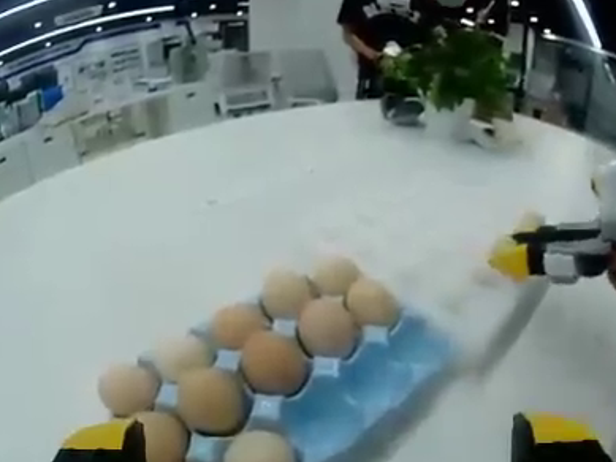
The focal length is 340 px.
<question>Please report the distance between the lens and the blue egg tray @ [382, 375]. Measure in m. Reply in plain English.</question>
<answer>It's about 0.209 metres away.</answer>
<question>What's farther from the viewpoint: the point at [510, 181] or the point at [235, 151]? Reply in plain English.</question>
<answer>The point at [235, 151], it's more distant.</answer>
<question>the point at [76, 416] further from lens than the point at [581, 121]
Yes or no?</question>
<answer>No</answer>
